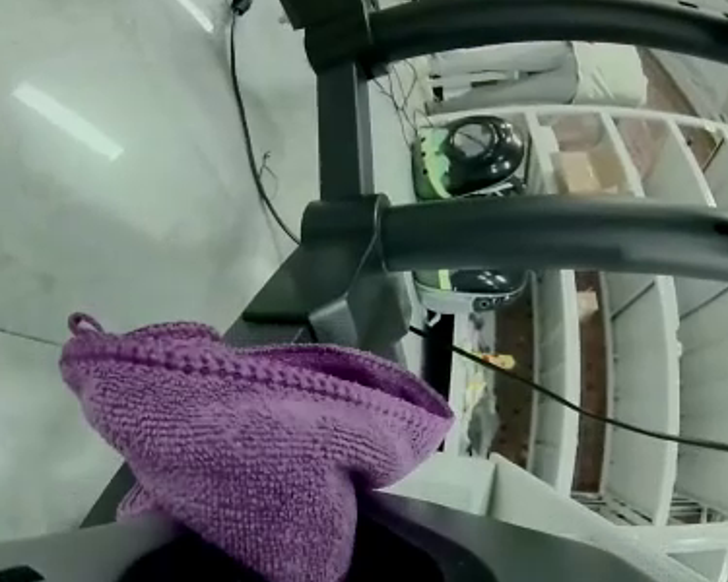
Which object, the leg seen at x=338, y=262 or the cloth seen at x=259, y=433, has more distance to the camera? I'd go with the leg.
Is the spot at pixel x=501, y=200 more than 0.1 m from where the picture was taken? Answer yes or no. Yes.
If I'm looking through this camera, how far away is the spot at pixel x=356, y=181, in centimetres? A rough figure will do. Roughly 22 cm.
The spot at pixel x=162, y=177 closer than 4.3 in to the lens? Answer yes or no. No.
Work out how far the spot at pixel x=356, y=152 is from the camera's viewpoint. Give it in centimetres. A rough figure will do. 22 cm, roughly.
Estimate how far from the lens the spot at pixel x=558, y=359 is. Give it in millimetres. 1118 mm, roughly.
